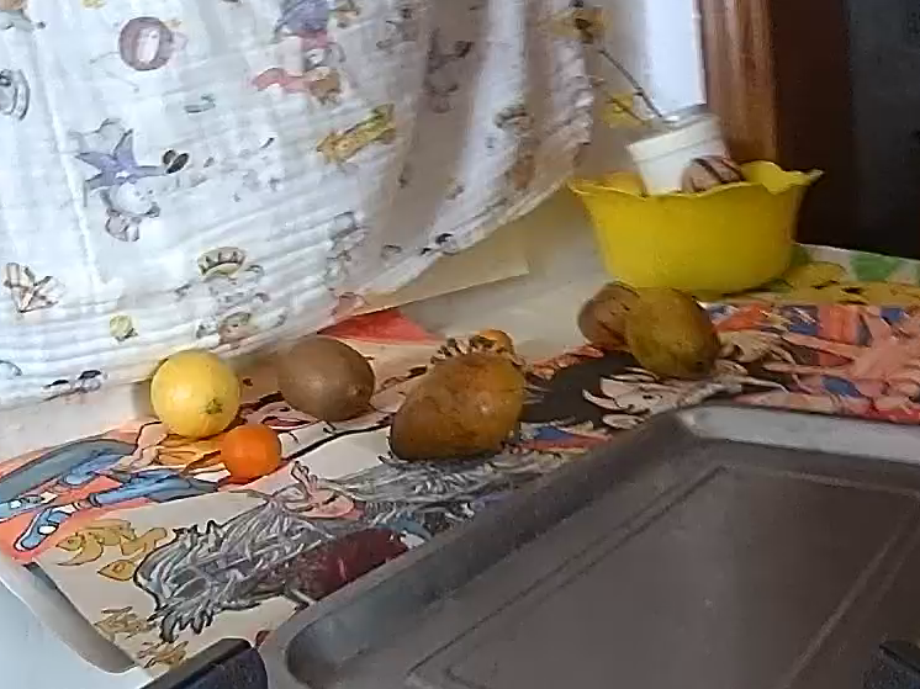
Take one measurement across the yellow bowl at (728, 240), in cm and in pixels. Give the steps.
Actual span ≈ 17.1 cm
Edges: (597, 241), (796, 224)
Span in pixels = √((796 - 597)² + (241 - 224)²) = 200 px
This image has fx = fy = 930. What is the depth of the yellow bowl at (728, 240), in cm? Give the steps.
Depth = focal length × actual span / span in pixels = 930 × 17.1 / 200 = 79.5 cm
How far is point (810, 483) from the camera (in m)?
0.408
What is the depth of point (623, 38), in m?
0.888
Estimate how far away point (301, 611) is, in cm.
31.2
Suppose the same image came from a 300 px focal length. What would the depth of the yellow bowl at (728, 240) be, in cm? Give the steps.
Depth = focal length × actual span / span in pixels = 300 × 17.1 / 200 = 25.6 cm
